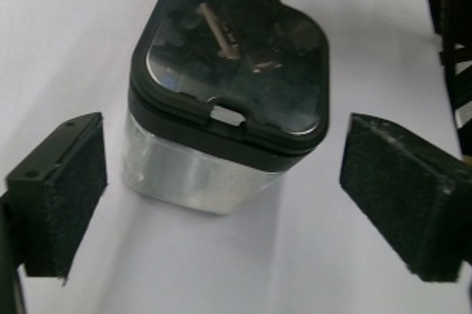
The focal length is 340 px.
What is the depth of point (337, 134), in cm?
23.3
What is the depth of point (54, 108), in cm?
19.3
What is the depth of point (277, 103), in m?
0.117
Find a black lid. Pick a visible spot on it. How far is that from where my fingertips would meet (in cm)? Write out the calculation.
Where the fingertips would meet: at (220, 135), depth: about 11.2 cm
Black lid: at (229, 79), depth: about 11.8 cm
Ahead = object depth - fingertip depth = 11.8 - 11.2 = 0.6 cm
Right of the fingertips: about 0.4 cm
Down from the fingertips: about -2.0 cm
Distance = sqrt(ahead^2 + right^2 + down^2) = sqrt(0.6^2 + 0.4^2 + (-2.0)^2) = 2.1 cm
